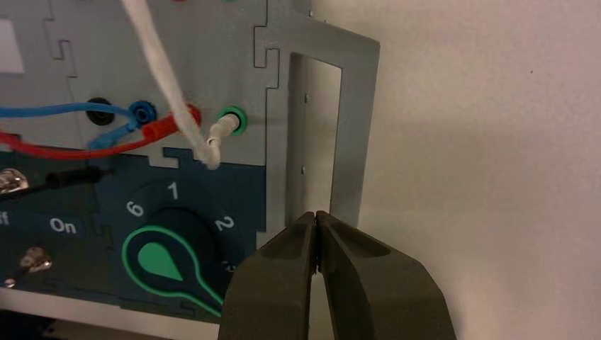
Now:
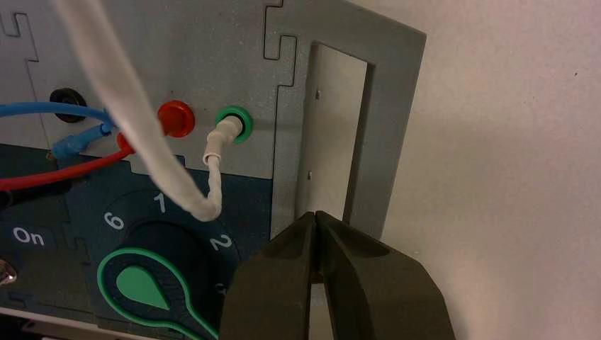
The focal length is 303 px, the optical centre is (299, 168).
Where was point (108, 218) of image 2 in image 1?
[130, 206]
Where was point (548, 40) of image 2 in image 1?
[504, 43]
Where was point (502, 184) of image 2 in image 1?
[477, 173]
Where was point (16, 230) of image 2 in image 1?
[53, 221]
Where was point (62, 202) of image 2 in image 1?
[92, 195]
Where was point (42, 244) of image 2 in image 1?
[74, 232]
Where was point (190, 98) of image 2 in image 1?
[196, 101]
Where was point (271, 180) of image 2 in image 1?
[264, 168]
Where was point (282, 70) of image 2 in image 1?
[269, 76]
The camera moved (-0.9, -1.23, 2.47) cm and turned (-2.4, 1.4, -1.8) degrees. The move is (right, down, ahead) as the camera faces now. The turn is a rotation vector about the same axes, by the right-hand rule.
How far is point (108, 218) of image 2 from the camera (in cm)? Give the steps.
In image 1: (130, 206)
Lens distortion: small
Without the rotation = (130, 206) rotated by (2.4, -1.4, 1.8) degrees = (120, 188)
Disparity in y = 188 − 218 = -30 px
Pixels from centre = 188 − 168 = 20 px
Depth = (focal length × move down − pixels from centre × move ahead) ÷ disparity = (303 × (-1.23) − 20 × 2.47) ÷ (-30) = (-372.69 − 49.4) ÷ (-30) = -422.09 ÷ (-30) = 14.1 cm
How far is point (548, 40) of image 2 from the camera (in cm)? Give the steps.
In image 1: (504, 43)
Lens distortion: small
Without the rotation = (504, 43) rotated by (2.4, -1.4, 1.8) degrees = (501, 37)
Disparity in x = 501 − 548 = -47 px
Pixels from centre = 501 − 299 = 202 px
Depth = (focal length × move right − pixels from centre × move ahead) ÷ disparity = (303 × (-0.9) − 202 × 2.47) ÷ (-47) = (-272.7 − 498.94) ÷ (-47) = -771.64 ÷ (-47) = 16.4 cm
